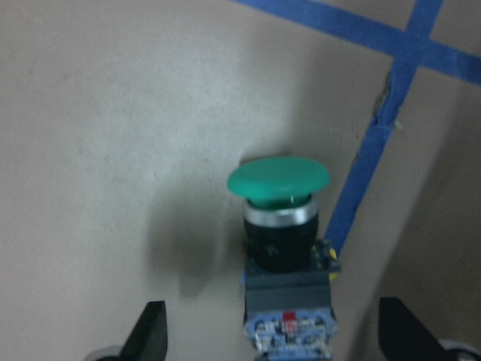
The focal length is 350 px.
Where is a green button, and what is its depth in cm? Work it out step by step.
Position in the image: (279, 182)
Edge pixels: (228, 183), (328, 183)
Apparent size = 328 - 228 = 100 px
Actual size ≈ 3.7 cm
Distance from the camera = focal length * actual size / apparent size = 350 * 3.7 / 100 = 12.9 cm
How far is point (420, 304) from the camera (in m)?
0.166
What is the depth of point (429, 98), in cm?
14.4
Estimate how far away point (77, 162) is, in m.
0.157
